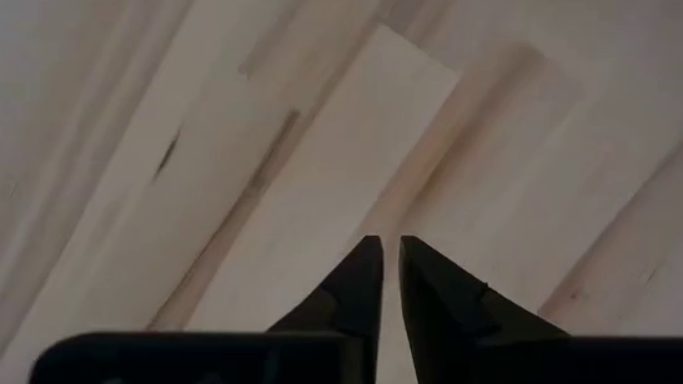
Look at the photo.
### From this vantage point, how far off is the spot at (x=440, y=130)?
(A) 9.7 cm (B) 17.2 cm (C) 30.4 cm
B

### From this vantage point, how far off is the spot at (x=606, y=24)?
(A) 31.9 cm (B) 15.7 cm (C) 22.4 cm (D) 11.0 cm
B

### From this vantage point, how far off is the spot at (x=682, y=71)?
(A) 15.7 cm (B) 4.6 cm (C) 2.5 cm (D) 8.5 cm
A

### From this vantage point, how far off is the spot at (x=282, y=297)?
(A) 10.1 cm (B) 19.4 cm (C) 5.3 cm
B

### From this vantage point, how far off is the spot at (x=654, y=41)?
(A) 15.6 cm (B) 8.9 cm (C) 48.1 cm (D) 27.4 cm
A

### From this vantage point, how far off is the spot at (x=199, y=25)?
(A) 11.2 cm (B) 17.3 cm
B

